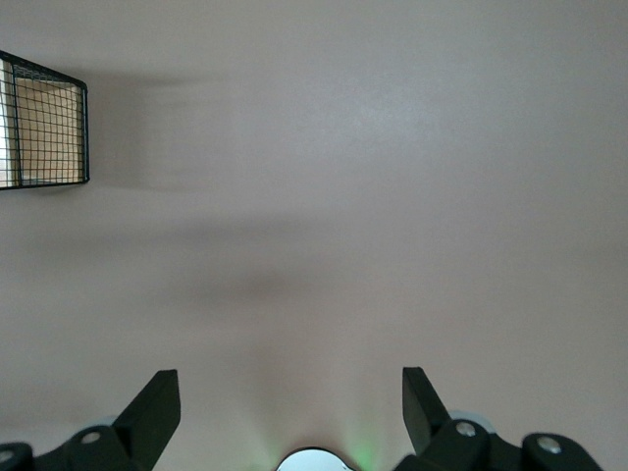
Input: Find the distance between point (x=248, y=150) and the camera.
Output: 61.2 cm
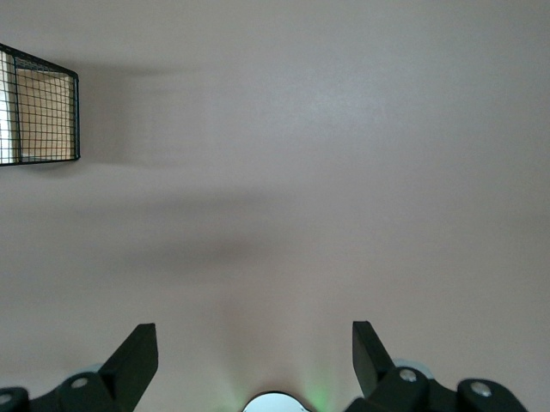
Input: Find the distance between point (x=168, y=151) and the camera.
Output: 62.2 cm
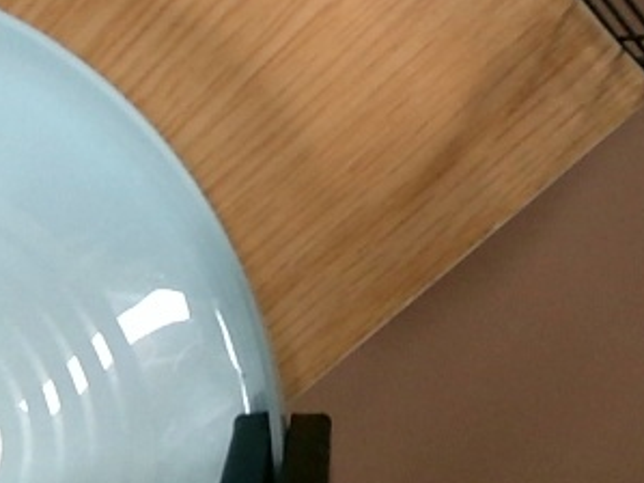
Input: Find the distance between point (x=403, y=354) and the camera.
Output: 33.5 cm
